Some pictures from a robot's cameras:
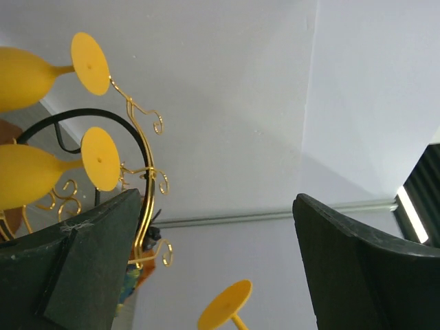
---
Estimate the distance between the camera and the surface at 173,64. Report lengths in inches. 21.5 in.
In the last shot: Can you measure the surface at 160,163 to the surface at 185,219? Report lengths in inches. 14.3 in.
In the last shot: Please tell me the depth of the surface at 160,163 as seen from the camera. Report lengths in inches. 31.5 in.
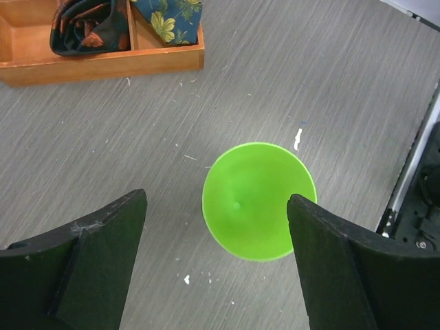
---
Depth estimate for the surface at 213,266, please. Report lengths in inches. 13.3 in.
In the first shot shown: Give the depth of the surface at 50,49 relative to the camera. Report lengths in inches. 20.1 in.
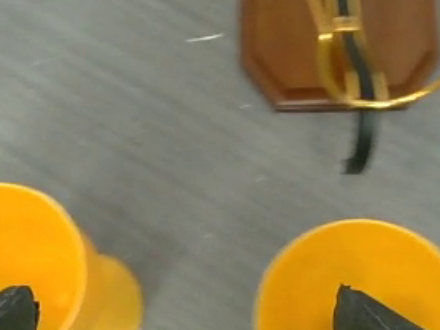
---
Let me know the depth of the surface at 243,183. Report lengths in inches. 16.9 in.
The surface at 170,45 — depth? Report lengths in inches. 18.3 in.
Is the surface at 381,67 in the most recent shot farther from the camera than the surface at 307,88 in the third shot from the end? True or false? False.
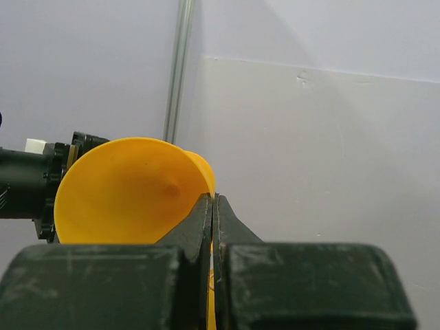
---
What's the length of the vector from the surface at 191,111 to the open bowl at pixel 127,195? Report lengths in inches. 25.4 in.
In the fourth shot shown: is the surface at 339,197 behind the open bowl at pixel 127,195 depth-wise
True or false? True.
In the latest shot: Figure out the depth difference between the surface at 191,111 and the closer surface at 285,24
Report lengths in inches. 7.3 in.
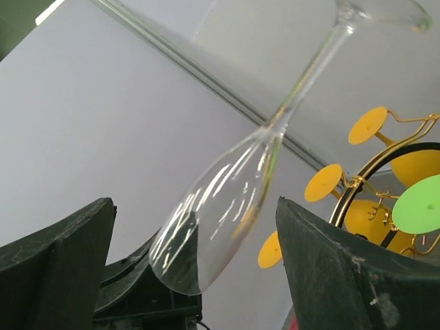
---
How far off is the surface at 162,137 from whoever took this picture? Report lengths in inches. 34.0 in.
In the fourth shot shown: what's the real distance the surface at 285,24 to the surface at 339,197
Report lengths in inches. 15.8 in.
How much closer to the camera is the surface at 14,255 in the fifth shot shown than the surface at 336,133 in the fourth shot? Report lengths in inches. 18.9 in.
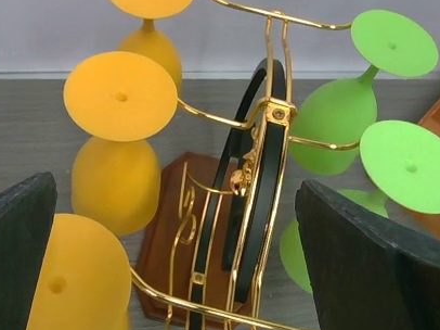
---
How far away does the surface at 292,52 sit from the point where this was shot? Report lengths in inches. 26.5 in.
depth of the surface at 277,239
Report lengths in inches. 21.5 in.
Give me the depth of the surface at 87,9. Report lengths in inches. 21.1 in.
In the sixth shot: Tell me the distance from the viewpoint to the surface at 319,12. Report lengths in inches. 23.9 in.
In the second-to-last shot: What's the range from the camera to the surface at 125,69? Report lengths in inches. 33.9 in.
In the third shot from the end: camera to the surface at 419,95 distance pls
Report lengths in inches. 18.6 in.
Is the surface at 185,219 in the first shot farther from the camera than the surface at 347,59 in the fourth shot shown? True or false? True.
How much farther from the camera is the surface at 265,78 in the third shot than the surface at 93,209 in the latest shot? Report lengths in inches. 3.5 in.
